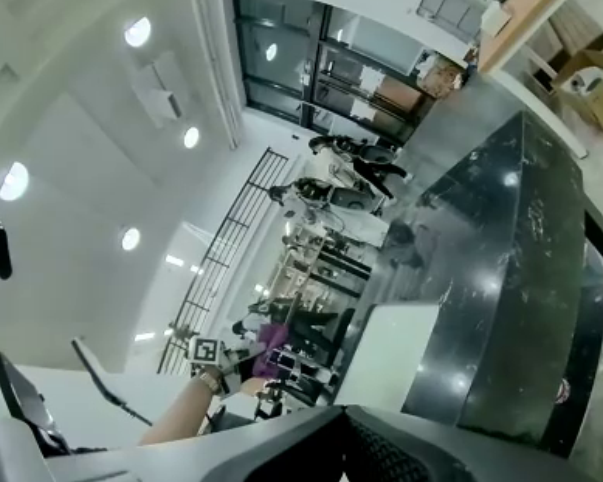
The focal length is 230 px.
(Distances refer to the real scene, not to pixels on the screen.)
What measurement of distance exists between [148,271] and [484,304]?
22.572 feet

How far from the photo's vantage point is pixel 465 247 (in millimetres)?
253

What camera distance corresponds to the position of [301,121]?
19.981ft

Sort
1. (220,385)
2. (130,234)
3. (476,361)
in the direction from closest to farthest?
(476,361) → (220,385) → (130,234)

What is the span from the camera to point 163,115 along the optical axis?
463.0 centimetres

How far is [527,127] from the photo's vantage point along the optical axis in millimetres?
222

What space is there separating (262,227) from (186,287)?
2.545 metres

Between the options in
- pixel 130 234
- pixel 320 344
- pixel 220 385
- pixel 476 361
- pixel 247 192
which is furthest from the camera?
pixel 247 192

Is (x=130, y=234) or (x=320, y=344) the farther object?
(x=130, y=234)

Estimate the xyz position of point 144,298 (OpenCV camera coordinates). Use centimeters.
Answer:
(-410.3, 129.7, 561.1)

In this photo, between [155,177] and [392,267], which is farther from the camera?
[155,177]

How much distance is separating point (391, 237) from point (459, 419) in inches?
21.50

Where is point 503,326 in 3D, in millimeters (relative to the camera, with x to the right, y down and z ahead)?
(174, 67, 149)

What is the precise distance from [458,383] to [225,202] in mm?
6939

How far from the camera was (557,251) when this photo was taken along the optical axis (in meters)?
0.165

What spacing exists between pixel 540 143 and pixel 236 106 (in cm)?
706.7

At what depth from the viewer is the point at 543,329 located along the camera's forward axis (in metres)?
0.143

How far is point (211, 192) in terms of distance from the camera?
665.1cm

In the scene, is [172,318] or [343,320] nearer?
[343,320]

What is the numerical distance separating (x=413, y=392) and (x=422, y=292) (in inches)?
6.20

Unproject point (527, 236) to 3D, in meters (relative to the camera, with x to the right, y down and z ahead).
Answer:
(0.222, -0.017, 0.174)

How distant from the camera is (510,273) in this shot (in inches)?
6.44

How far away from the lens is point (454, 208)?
1.086ft
